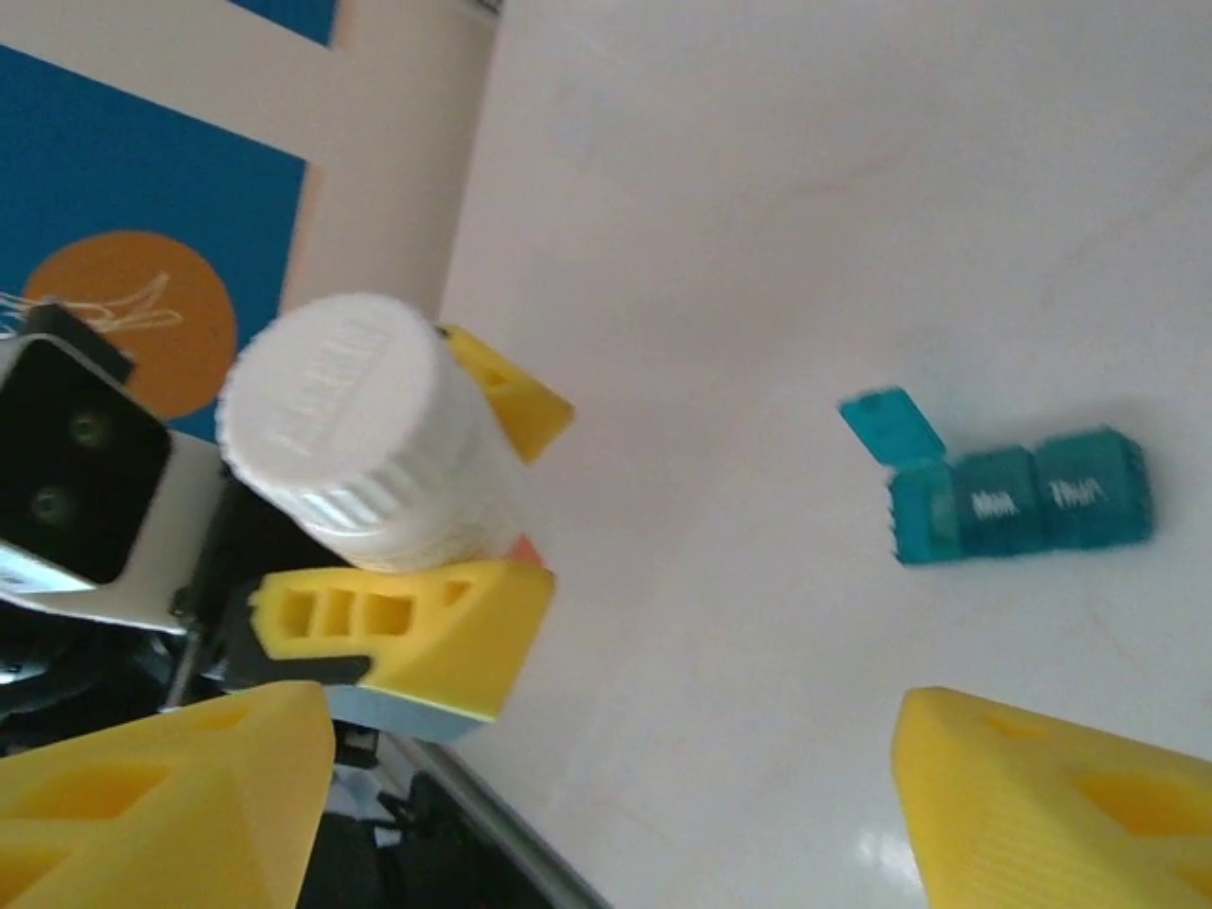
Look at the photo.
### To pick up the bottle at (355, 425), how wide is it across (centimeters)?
4

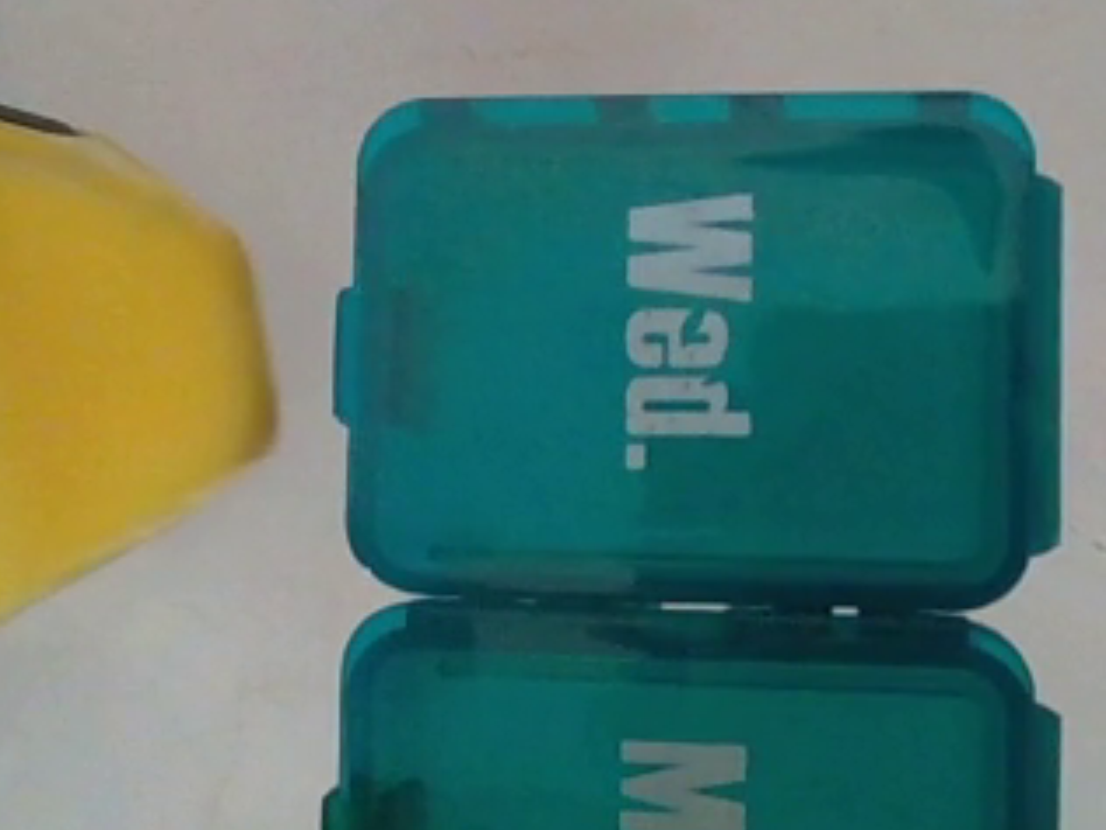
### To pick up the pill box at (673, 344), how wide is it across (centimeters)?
3

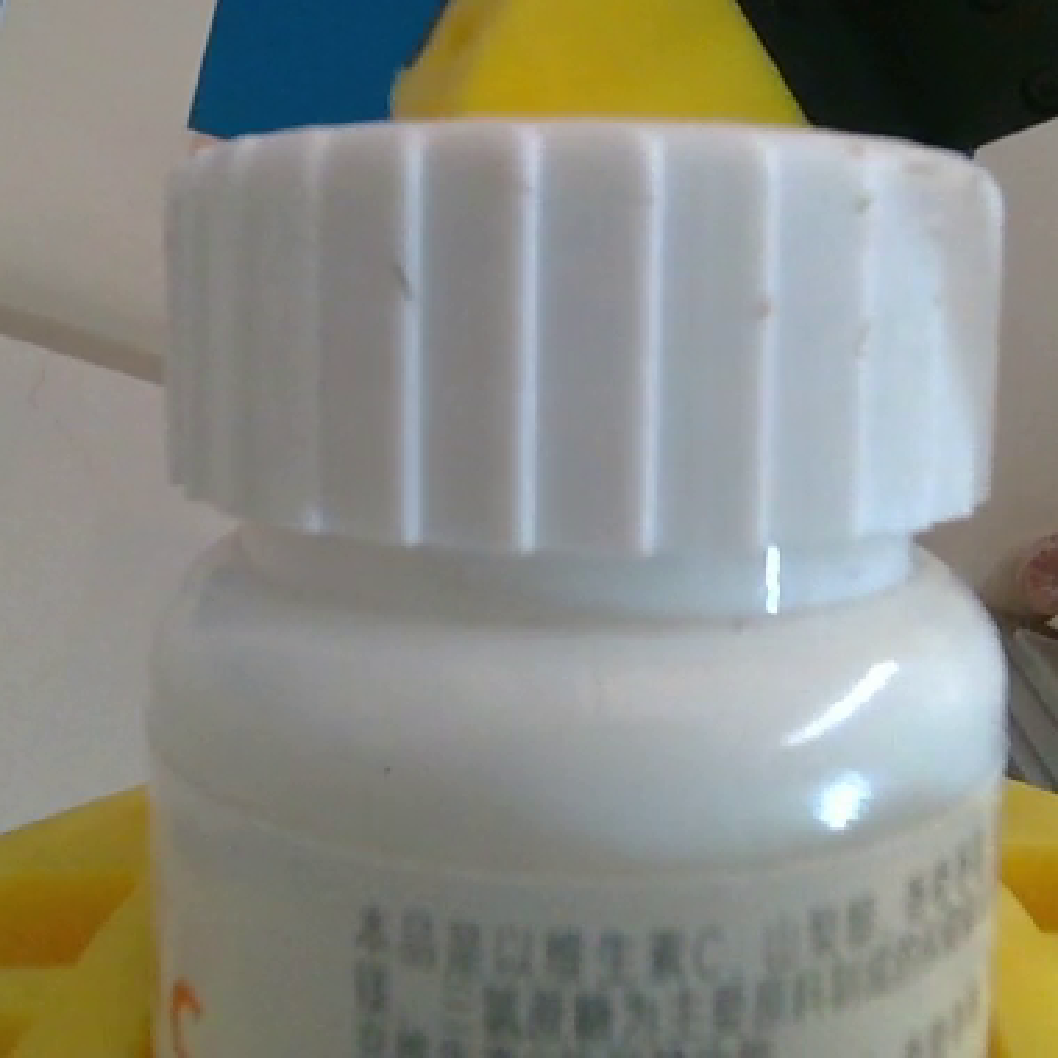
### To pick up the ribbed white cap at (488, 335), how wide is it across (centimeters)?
2

